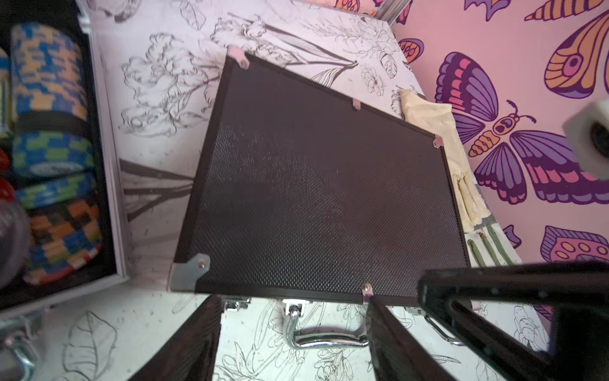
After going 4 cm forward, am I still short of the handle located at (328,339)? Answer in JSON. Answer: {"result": true}
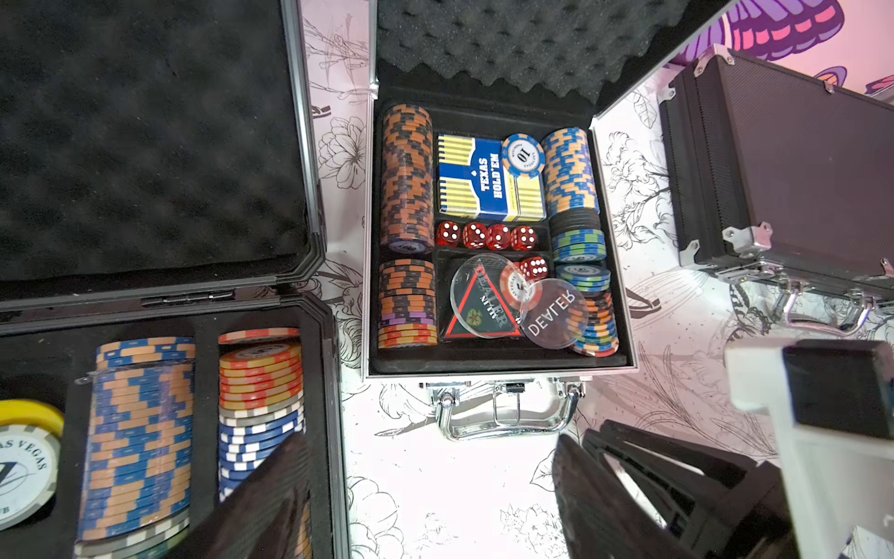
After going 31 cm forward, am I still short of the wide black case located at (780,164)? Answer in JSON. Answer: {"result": false}
